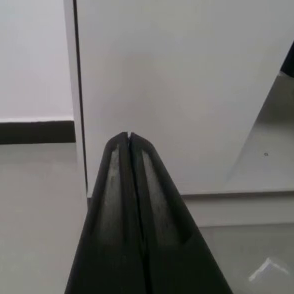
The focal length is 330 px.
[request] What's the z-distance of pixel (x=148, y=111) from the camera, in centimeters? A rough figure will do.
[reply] Roughly 38 cm.
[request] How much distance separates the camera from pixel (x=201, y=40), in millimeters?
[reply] Around 324 mm.
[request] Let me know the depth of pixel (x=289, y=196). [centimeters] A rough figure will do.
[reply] Somewhere near 68 cm.
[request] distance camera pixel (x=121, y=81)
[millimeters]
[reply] About 343 mm.
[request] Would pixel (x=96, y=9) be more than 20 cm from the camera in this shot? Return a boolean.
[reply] True
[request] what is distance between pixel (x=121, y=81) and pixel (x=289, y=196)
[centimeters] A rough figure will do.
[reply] Roughly 48 cm.
